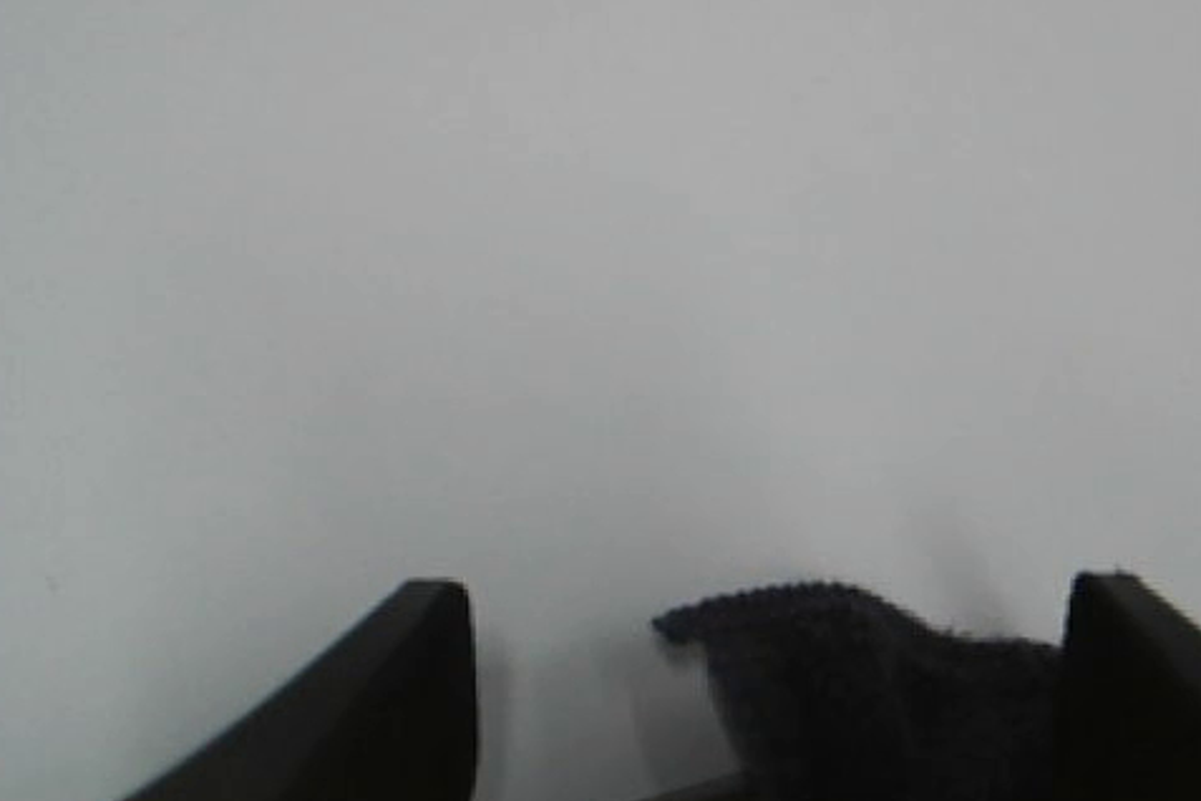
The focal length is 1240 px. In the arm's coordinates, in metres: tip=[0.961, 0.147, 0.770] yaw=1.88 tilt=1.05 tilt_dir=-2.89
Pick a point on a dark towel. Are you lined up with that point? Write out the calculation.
Dark towel: at (890, 736)
Going straight down, the gripper lands at: (725, 794)
Error right in the picture ≈ 0.019 m
Error up in the picture ≈ 0.006 m
Picture right, in the arm's axes = (cos(yaw), sin(yaw)) = (cos(1.88), sin(1.88)) = (-0.304, 0.953)
Picture up, in the arm's axes = (-sin(yaw), cos(yaw)) = (-0.953, -0.304)
Move = error right × picture right + error up × picture up = 0.019 × (-0.304, 0.953) + 0.006 × (-0.953, -0.304) = (-0.011, 0.016) m
Goal = tip + move = (0.961, 0.147) + (-0.011, 0.016) = (0.950, 0.163) m
Distance to move = √((-0.011)² + 0.016²) = 0.019 m
Lined up (within 0.02 m)? 0.019 < 0.02, so yes
